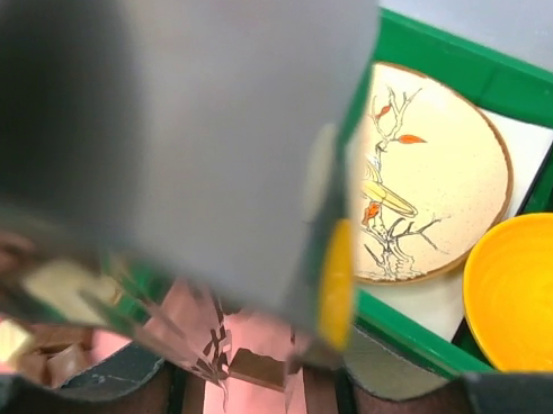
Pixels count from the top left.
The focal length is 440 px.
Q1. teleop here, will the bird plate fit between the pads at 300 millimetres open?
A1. Yes.

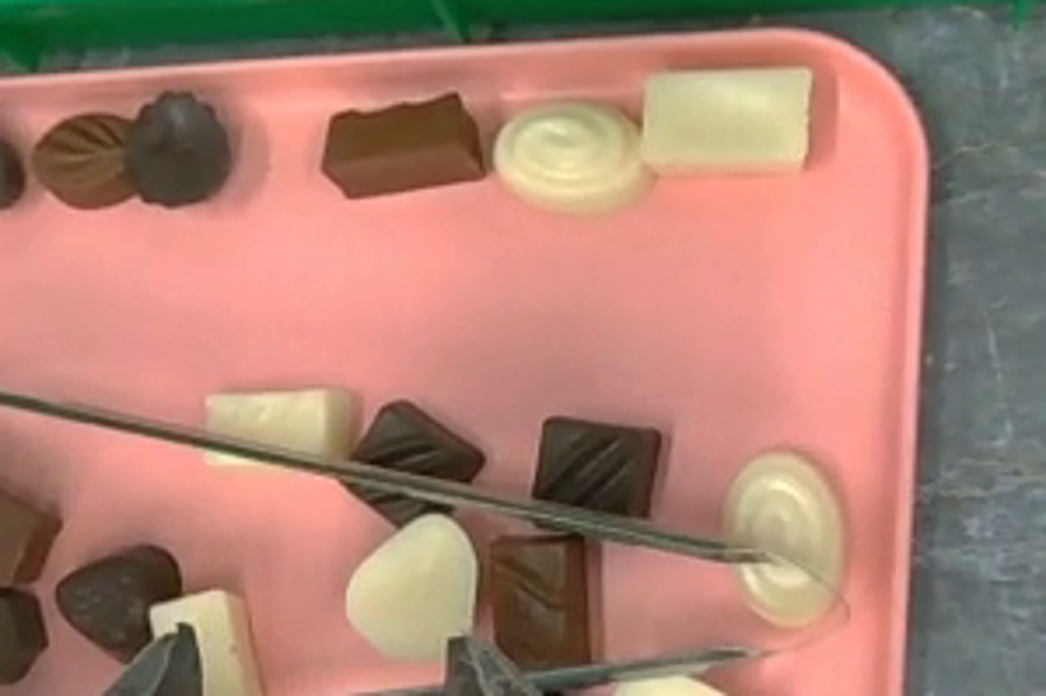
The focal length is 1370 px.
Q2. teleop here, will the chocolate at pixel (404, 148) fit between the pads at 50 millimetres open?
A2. Yes.

